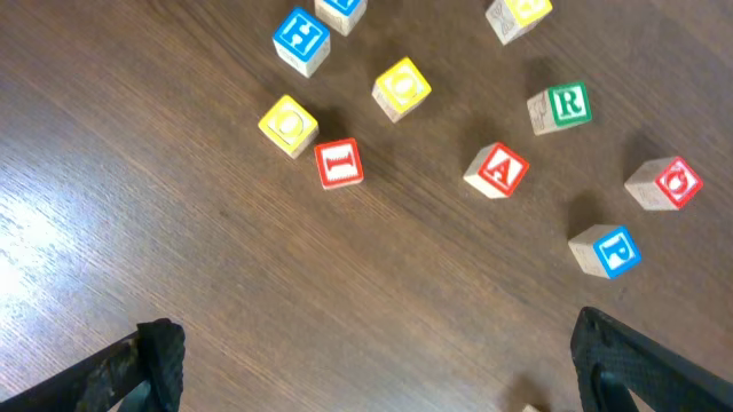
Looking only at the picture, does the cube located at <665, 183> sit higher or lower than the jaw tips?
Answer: Higher.
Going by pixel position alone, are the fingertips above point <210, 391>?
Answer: Yes.
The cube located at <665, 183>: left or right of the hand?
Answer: Right.
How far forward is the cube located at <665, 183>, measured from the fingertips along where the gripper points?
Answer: 19.1 cm.
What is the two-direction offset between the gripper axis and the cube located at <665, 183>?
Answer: Right 22.9 cm; down 3.6 cm.
